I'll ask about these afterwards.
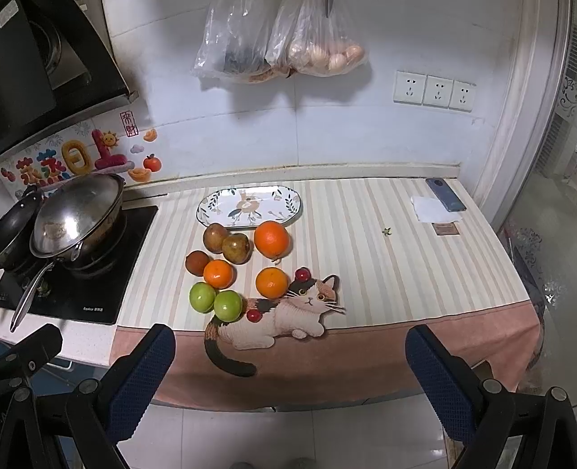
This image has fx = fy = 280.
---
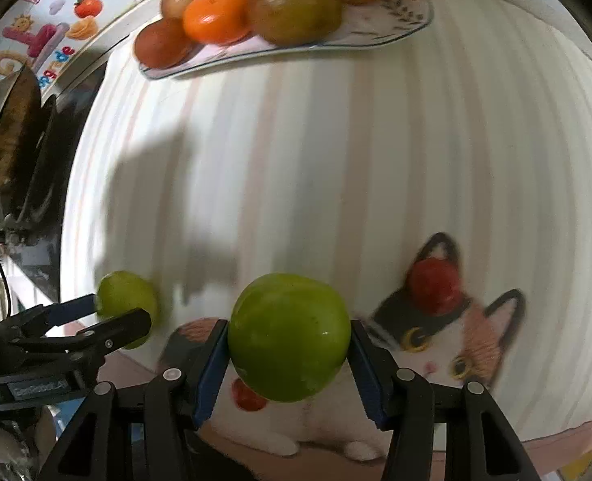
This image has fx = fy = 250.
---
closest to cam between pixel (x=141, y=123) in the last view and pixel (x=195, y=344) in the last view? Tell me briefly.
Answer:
The closer one is pixel (x=195, y=344) in the last view.
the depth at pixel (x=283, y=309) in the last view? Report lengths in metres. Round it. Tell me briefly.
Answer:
Close to 0.09 m.
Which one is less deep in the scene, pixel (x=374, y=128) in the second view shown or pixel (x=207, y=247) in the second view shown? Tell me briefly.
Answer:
Looks like pixel (x=374, y=128) in the second view shown.
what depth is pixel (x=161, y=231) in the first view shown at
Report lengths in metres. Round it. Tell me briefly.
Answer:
Around 0.72 m.
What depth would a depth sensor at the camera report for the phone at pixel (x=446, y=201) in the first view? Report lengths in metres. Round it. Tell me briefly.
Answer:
Around 0.73 m.
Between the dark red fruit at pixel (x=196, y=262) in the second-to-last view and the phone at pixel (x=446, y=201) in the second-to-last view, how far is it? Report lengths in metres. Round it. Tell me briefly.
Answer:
About 0.70 m.
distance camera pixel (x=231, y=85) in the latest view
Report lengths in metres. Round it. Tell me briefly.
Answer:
0.17 m or so.
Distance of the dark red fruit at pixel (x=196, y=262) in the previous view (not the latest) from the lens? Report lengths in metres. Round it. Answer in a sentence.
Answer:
The camera is 0.58 m from the dark red fruit at pixel (x=196, y=262) in the previous view (not the latest).
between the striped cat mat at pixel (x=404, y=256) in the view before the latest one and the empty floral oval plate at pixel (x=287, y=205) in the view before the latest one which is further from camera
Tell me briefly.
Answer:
The empty floral oval plate is farther.
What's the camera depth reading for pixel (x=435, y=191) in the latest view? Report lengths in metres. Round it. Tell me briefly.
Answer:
Around 0.13 m.
